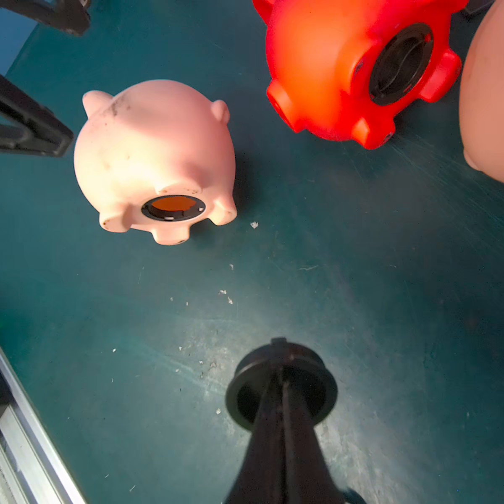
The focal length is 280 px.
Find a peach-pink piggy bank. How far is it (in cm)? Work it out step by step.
Pixel: (153, 149)
Edges: (75, 173), (234, 153)
Span in pixels = √((234 − 75)² + (173 − 153)²) = 160 px
True span ≈ 11.0 cm
Depth = focal length × true span / span in pixels = 280 × 11.0 / 160 = 19.2 cm
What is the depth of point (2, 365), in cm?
30.2
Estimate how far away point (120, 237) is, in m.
0.291
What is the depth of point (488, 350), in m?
0.177
